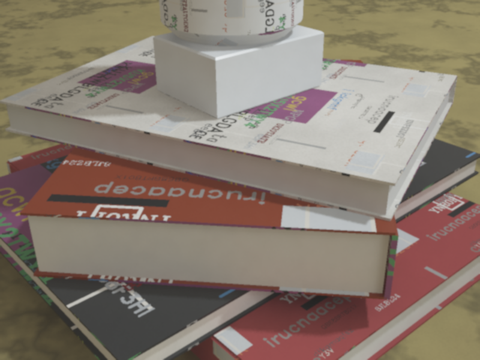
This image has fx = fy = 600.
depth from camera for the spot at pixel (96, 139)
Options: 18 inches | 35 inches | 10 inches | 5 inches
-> 10 inches
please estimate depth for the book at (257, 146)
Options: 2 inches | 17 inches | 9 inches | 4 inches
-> 9 inches
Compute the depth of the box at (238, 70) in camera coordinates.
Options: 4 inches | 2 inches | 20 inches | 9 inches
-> 9 inches
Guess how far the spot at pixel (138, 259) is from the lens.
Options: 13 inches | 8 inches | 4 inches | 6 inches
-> 8 inches
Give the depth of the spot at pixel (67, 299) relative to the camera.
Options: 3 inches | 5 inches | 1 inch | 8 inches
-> 8 inches
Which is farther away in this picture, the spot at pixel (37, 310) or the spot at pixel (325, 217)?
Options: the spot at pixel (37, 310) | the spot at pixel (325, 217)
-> the spot at pixel (37, 310)
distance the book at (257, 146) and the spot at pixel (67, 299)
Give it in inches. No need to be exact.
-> 3 inches
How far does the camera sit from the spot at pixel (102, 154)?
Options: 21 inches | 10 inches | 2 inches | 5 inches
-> 10 inches
